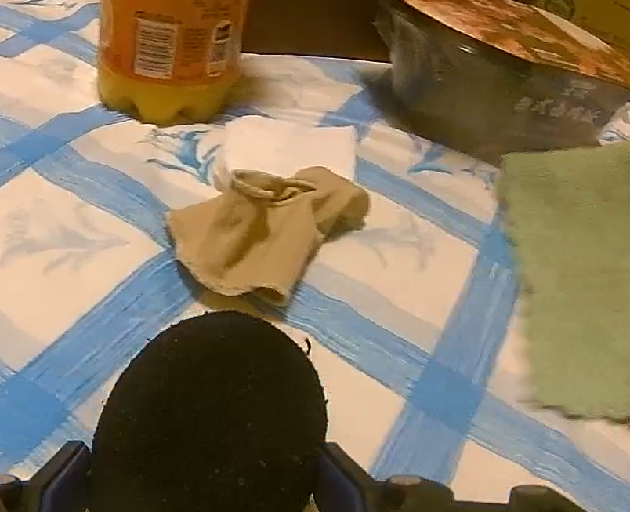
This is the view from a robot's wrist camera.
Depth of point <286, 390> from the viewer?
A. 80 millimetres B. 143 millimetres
B

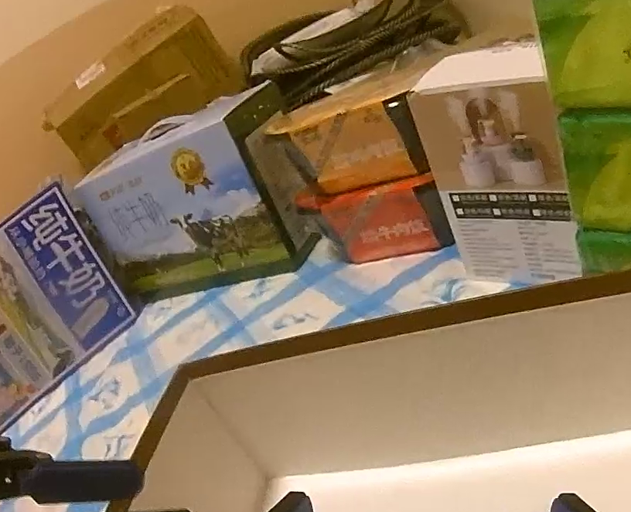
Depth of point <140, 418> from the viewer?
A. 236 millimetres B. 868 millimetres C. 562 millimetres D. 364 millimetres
C

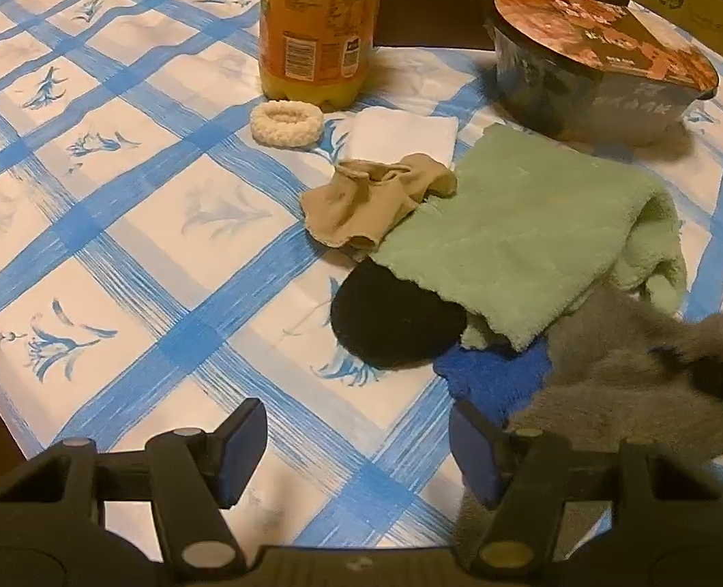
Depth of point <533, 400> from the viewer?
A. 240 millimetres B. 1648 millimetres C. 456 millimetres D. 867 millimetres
A

